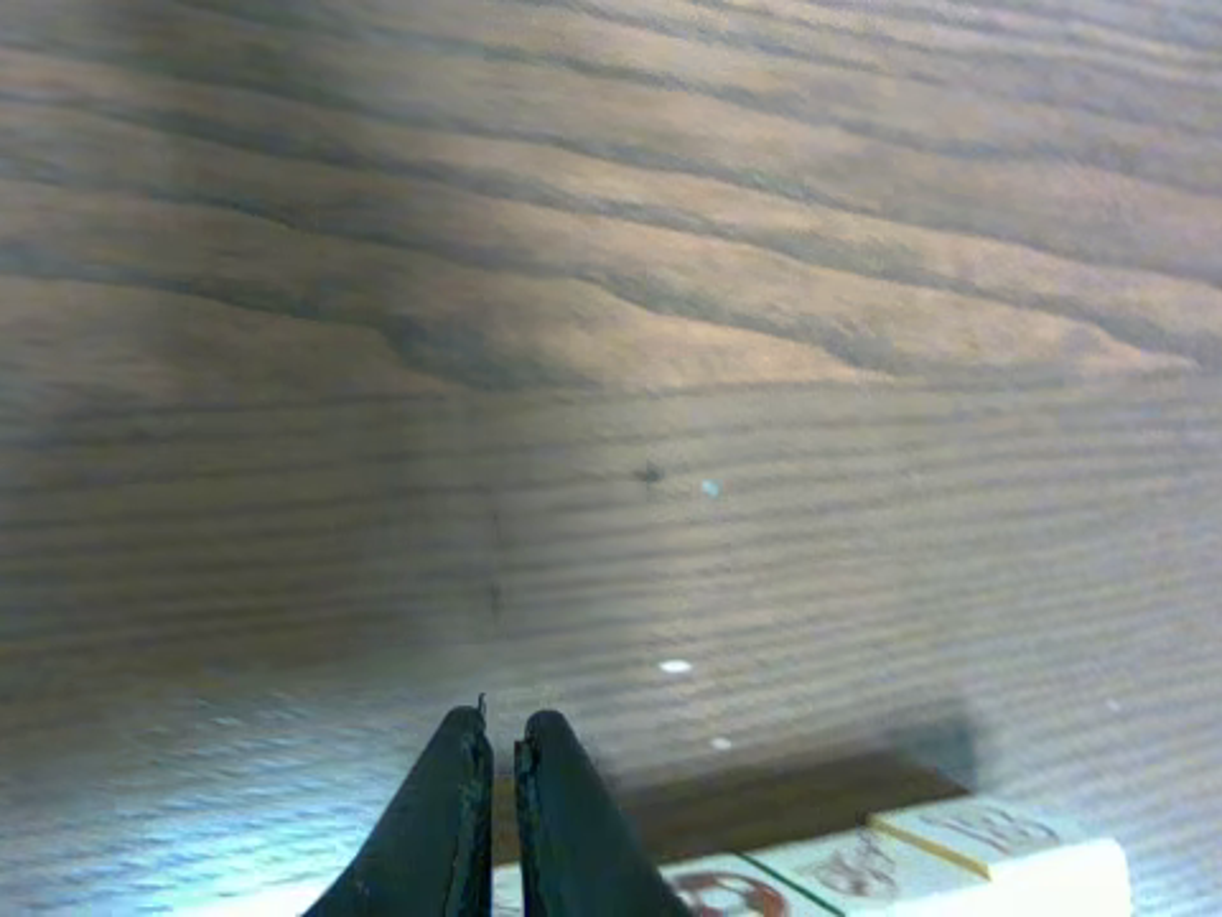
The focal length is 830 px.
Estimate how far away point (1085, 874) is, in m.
0.142
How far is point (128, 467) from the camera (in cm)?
12.4
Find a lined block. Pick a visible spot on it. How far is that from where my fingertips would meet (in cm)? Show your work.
Where the fingertips would meet: at (497, 753), depth ≈ 9.5 cm
Lined block: at (859, 869), depth ≈ 14.2 cm
Ahead = object depth - fingertip depth = 14.2 - 9.5 = 4.7 cm
Right of the fingertips ≈ 6.2 cm
Down from the fingertips ≈ 3.7 cm
Distance = √(ahead² + right² + down²) = √(4.7² + 6.2² + 3.7²) = 8.6 cm
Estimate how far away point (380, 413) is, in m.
0.138
